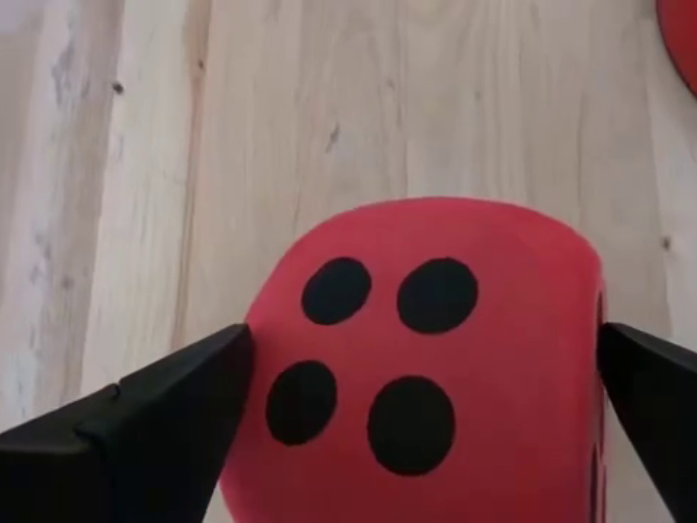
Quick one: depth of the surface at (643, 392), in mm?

86 mm

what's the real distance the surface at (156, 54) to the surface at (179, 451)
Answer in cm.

14.4 cm

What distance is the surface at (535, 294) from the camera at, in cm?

8.9 cm

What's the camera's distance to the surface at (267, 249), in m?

0.159 m

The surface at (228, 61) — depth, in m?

0.165 m

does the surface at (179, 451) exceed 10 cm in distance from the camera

nope

